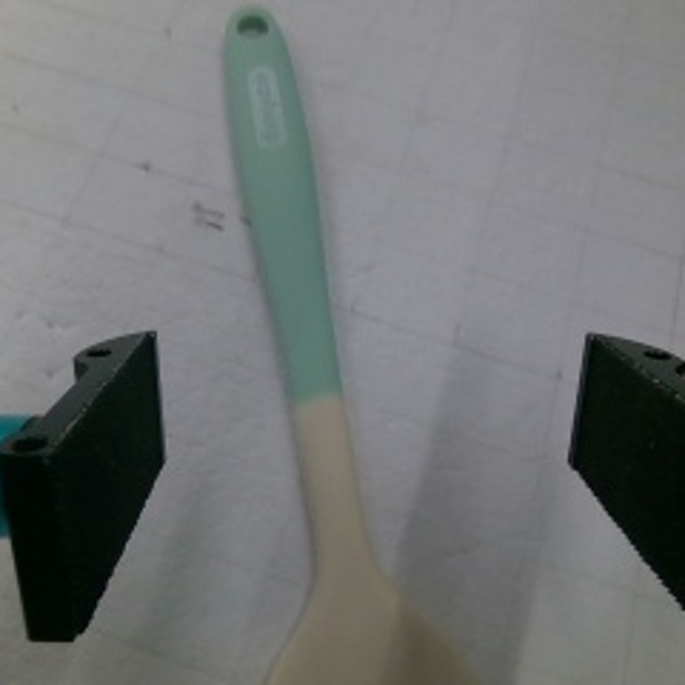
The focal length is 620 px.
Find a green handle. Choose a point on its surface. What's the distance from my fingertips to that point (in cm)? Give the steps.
Where the fingertips would meet: pixel (361, 383), depth ≈ 11.4 cm
Green handle: pixel (272, 149), depth ≈ 15.0 cm
Ahead = object depth - fingertip depth = 15.0 - 11.4 = 3.6 cm
Right of the fingertips ≈ -1.8 cm
Down from the fingertips ≈ -5.4 cm
Total distance = √(ahead² + right² + down²) = √(3.6² + (-1.8)² + (-5.4)²) = 6.7 cm
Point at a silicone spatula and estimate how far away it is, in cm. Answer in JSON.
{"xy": [363, 640], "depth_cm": 11.9}
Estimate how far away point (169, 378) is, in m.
0.136
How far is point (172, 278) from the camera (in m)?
0.143
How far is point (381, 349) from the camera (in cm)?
14.0
